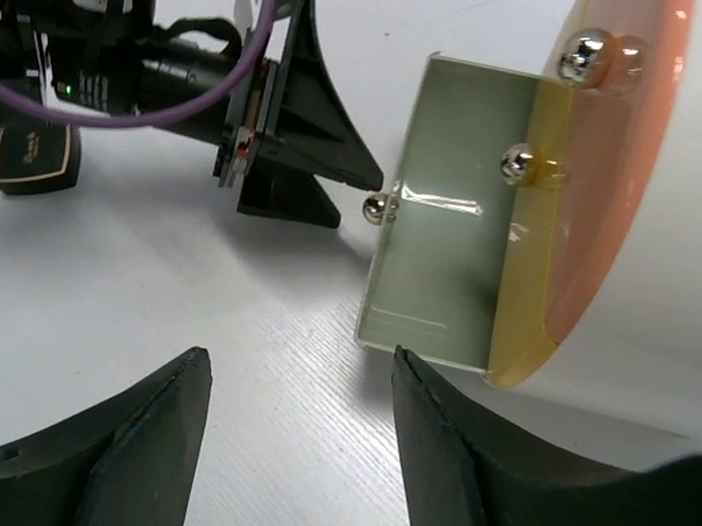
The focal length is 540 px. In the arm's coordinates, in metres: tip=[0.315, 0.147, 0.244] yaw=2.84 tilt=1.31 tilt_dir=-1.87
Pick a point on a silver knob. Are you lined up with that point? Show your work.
Silver knob: at (588, 52)
Spot straight below the gripper: (323, 467)
Error right in the image ≈ 0.109 m
Error up in the image ≈ 0.130 m
Image right, in the arm's axes = (cos(yaw), sin(yaw)) = (cos(2.84), sin(2.84)) = (-0.955, 0.297)
Image up, in the arm's axes = (-sin(yaw), cos(yaw)) = (-0.297, -0.955)
Move = error right × image right + error up × image up = 0.109 × (-0.955, 0.297) + 0.130 × (-0.297, -0.955) = (-0.143, -0.092) m
New position = tip + move = (0.315, 0.147) + (-0.143, -0.092) = (0.172, 0.055) m
Length of the move = √((-0.143)² + (-0.092)²) = 0.170 m
Lined up (within 0.02 m)? 0.170 ≥ 0.02, so no
